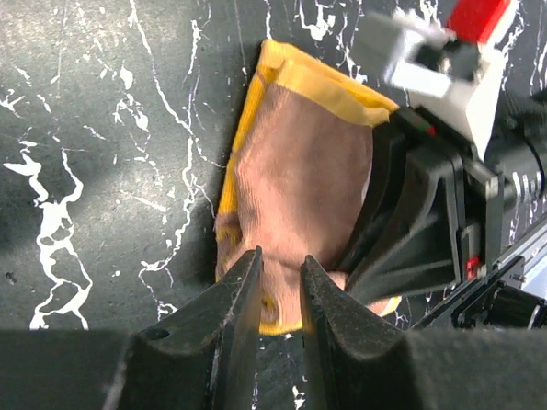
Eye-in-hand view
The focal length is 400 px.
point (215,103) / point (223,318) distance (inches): 6.6
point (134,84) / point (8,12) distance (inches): 2.2
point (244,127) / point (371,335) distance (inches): 7.3
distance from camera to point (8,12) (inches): 6.4
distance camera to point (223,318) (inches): 3.3
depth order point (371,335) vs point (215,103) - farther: point (215,103)
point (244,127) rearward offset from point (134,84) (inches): 1.6
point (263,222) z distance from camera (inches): 9.5
